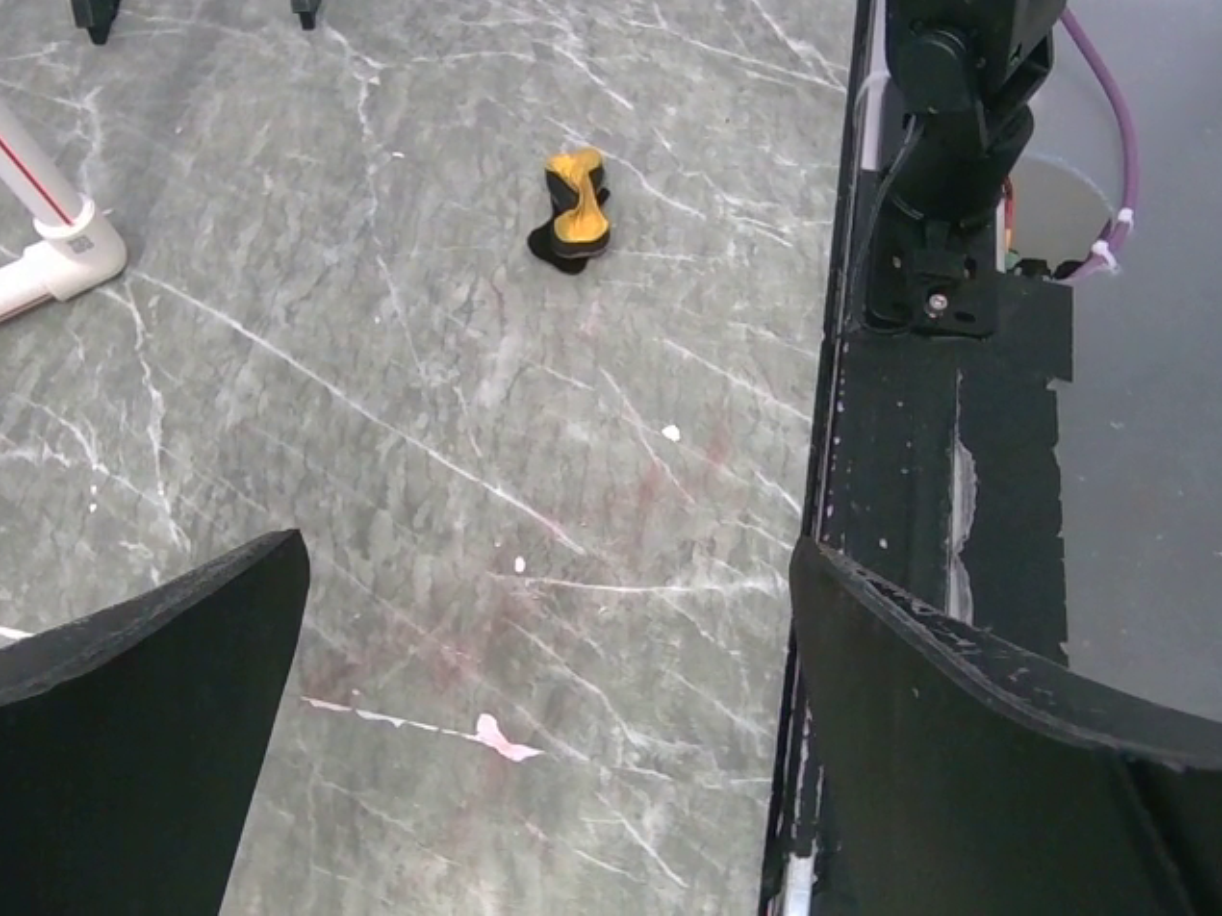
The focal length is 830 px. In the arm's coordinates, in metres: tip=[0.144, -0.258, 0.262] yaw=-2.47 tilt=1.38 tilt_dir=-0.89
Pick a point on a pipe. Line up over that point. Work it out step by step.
Pipe: pixel (25, 160)
Going straight down, the gripper lands at: (593, 767)
Gap right in the picture ≈ -0.283 m
Gap up in the picture ≈ 0.272 m
Picture right, in the arm's axes = (cos(yaw), sin(yaw)) = (cos(-2.47), sin(-2.47)) = (-0.783, -0.622)
Picture up, in the arm's axes = (-sin(yaw), cos(yaw)) = (0.622, -0.783)
Move = gap right · picture right + gap up · picture up = -0.283 · (-0.783, -0.622) + 0.272 · (0.622, -0.783) = (0.391, -0.037) m
Target = tip + move = (0.144, -0.258) + (0.391, -0.037) = (0.535, -0.295) m
Distance to move = √(0.391² + (-0.037)²) = 0.393 m
Lined up already (within 0.02 m)? 0.393 ≥ 0.02, so no
